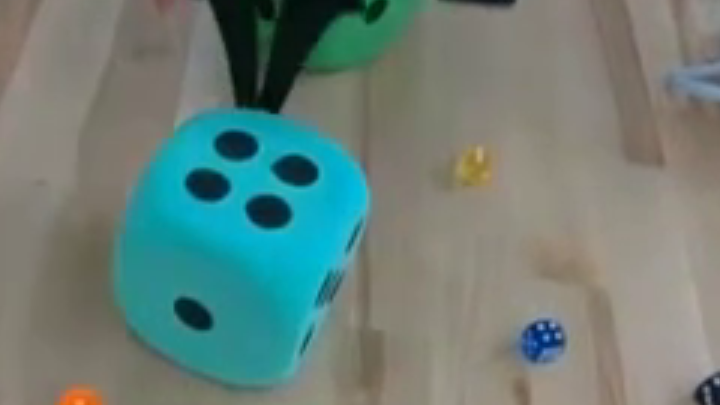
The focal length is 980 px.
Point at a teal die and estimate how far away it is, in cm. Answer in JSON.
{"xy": [238, 238], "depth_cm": 34.8}
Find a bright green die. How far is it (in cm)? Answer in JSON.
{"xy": [385, 22], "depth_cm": 52.7}
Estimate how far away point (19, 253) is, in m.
0.434
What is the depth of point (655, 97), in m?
0.559
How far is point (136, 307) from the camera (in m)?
0.392
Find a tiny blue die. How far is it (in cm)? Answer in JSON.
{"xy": [544, 340], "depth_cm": 42.6}
